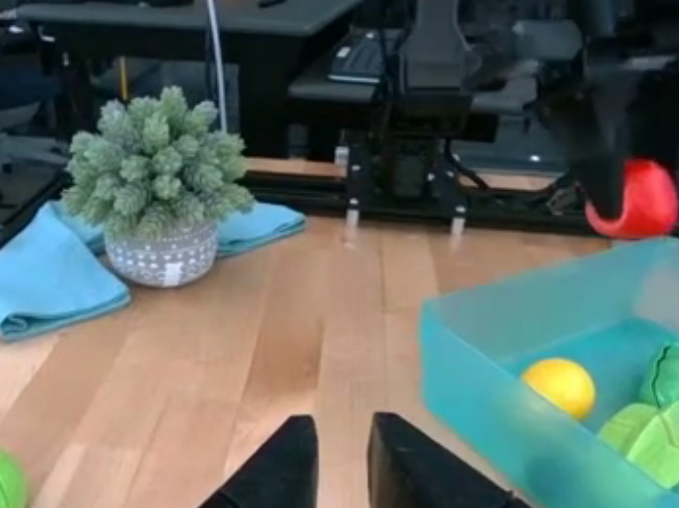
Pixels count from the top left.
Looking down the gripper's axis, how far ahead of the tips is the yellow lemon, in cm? 25
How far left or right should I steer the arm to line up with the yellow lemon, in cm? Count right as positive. 15
